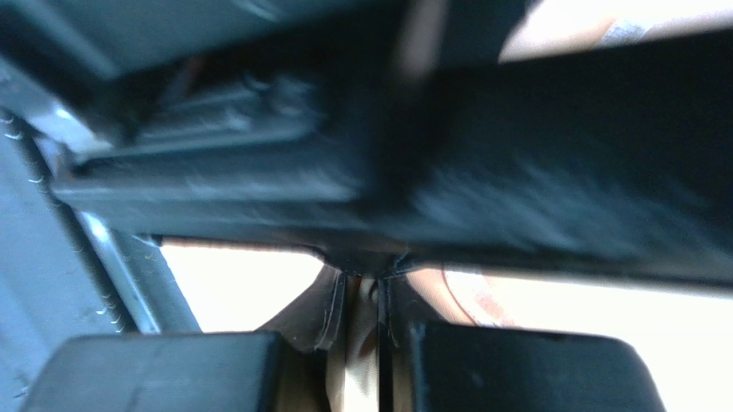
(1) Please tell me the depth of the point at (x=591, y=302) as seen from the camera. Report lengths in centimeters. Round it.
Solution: Approximately 15cm.
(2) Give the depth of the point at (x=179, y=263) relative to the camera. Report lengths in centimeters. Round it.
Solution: Approximately 18cm.
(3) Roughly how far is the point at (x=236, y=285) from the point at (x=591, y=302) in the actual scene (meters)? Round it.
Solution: Approximately 0.16m.
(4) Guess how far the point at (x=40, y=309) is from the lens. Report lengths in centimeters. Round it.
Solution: Approximately 19cm.
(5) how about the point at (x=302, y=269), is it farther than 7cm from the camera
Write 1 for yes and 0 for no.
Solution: 1
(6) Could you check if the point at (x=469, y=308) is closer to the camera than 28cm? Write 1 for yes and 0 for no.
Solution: 1
